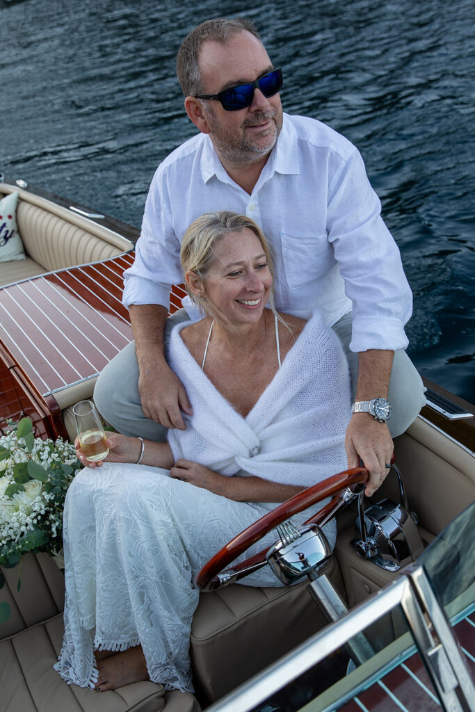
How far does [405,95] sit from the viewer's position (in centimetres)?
688

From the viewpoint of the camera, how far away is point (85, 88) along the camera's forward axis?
9328mm

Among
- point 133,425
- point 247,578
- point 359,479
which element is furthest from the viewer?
point 133,425

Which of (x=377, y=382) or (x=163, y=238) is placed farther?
(x=163, y=238)

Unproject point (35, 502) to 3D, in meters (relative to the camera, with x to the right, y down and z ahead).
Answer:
(-0.57, 0.41, 1.81)

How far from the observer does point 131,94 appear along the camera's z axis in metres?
8.84

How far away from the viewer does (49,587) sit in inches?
76.5

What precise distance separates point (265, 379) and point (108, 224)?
230 cm

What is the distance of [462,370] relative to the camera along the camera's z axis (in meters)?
3.44

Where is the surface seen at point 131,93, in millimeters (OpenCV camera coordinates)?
(-1463, -3609, 8883)

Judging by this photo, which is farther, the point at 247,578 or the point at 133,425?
the point at 133,425

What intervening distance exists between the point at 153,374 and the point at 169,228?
507 millimetres

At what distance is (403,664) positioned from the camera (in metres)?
1.05

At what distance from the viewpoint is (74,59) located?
1043 cm

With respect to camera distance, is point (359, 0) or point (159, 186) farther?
point (359, 0)

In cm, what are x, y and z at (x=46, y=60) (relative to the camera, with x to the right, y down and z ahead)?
(-315, -488, 1066)

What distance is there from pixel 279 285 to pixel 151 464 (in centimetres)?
66

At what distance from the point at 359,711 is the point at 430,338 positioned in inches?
116

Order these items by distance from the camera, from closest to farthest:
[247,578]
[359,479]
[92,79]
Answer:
1. [359,479]
2. [247,578]
3. [92,79]

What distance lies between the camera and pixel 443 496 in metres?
1.80

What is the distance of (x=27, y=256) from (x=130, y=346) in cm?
265

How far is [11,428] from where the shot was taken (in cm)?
225

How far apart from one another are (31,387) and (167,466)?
2.63ft
